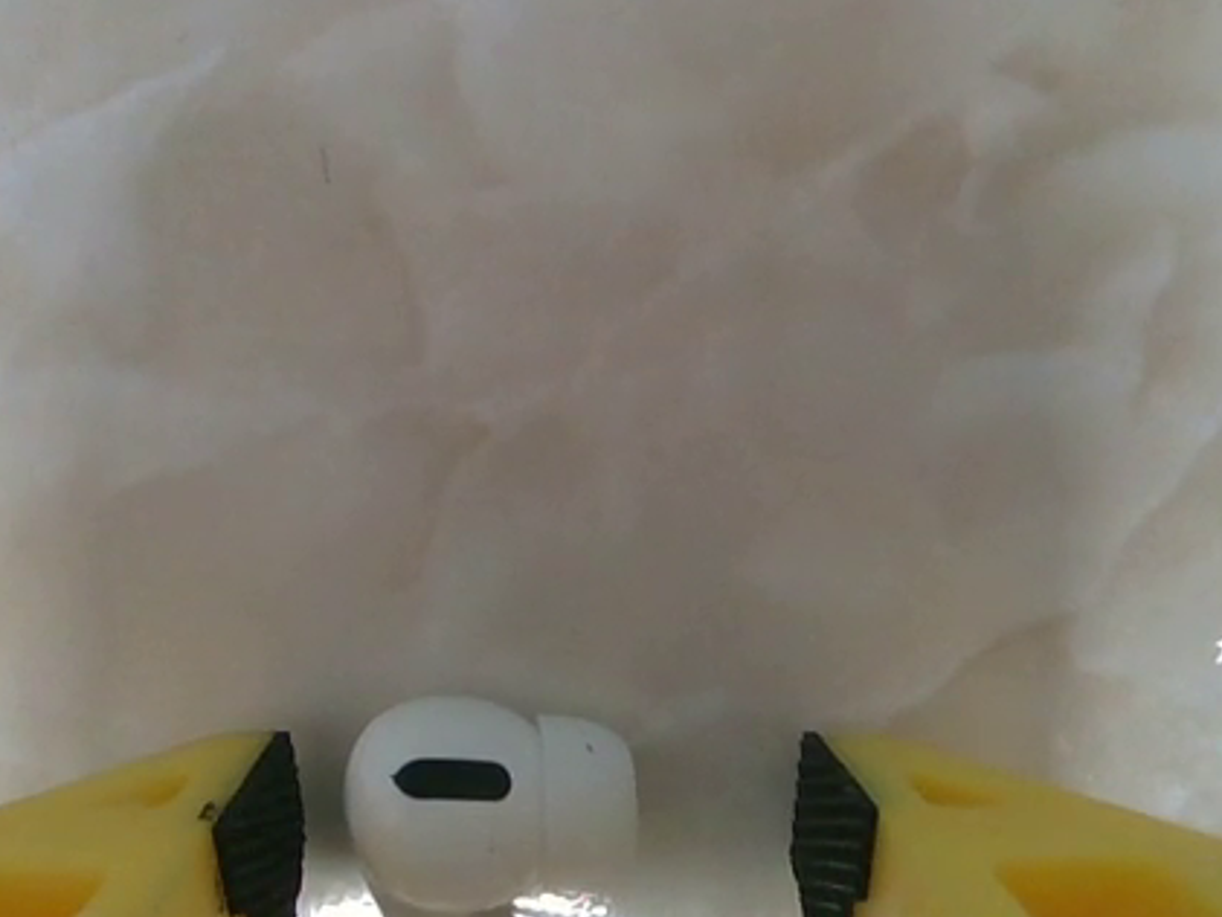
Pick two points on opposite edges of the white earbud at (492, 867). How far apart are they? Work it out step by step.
True size ≈ 2.0 cm
Edges: (367, 867), (619, 867)
Size in pixels = 619 - 367 = 252 px
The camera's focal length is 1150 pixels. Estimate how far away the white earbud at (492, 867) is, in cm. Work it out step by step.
Distance = focal length · true size / size in pixels = 1150 · 2.0 / 252 = 9.1 cm
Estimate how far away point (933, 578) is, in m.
0.091
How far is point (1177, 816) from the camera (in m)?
0.093
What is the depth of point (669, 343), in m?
0.089
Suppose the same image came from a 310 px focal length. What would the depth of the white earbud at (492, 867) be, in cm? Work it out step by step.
Distance = focal length · true size / size in pixels = 310 · 2.0 / 252 = 2.5 cm
